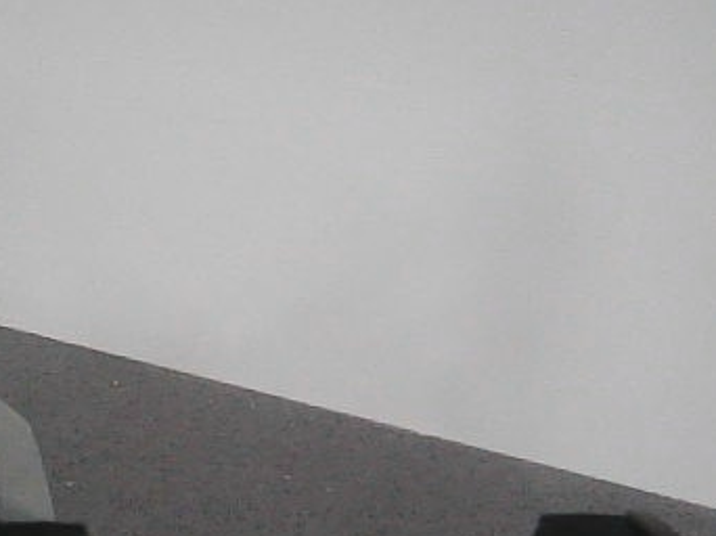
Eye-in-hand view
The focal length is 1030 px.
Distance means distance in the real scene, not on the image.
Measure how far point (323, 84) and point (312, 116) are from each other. I'd say 2.2 cm.
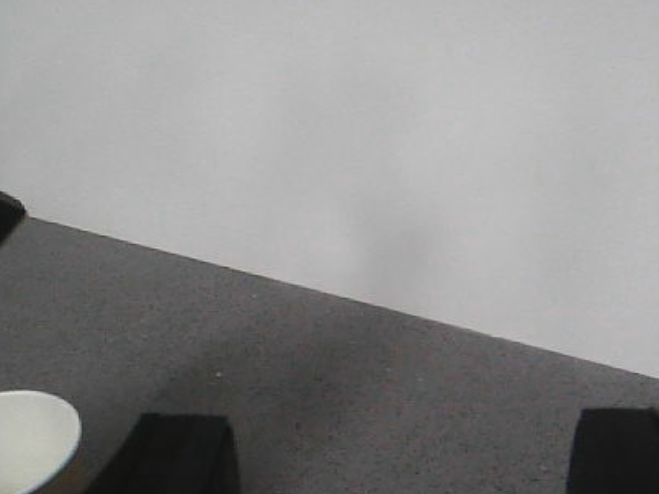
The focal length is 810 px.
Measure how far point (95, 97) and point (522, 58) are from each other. I'd say 45.9 cm.
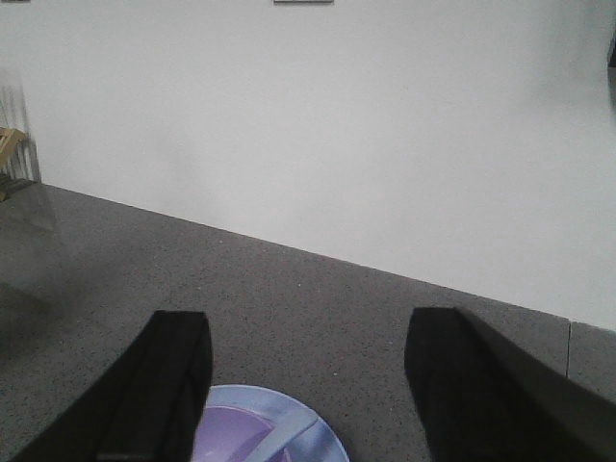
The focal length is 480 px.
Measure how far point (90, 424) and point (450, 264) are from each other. I'd say 61.6 cm.
